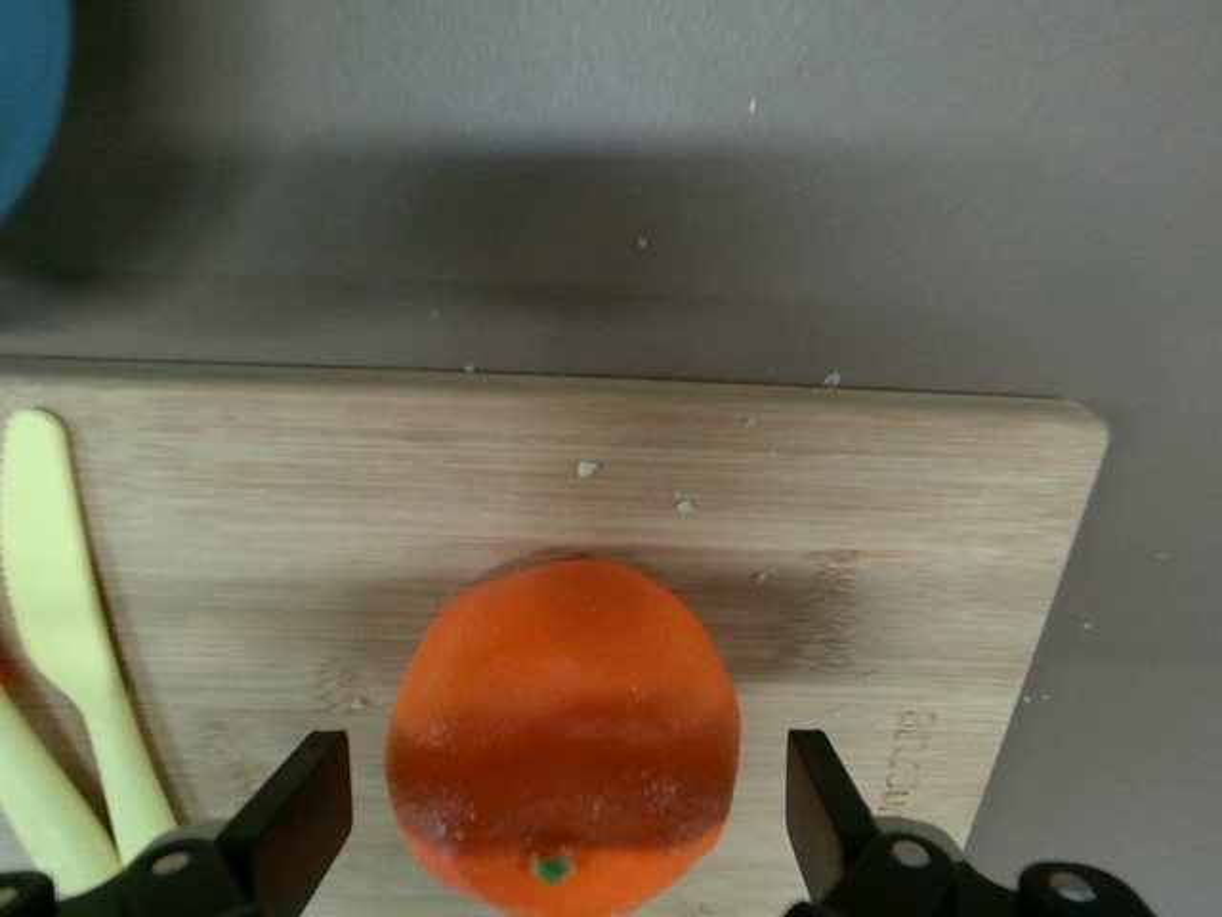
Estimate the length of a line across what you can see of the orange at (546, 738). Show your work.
Real size: about 6.8 cm
Endpoints: (390, 738), (737, 738)
Apparent size = 737 - 390 = 347 px
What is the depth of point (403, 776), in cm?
14.0
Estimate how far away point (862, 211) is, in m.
0.155
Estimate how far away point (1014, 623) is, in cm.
18.3
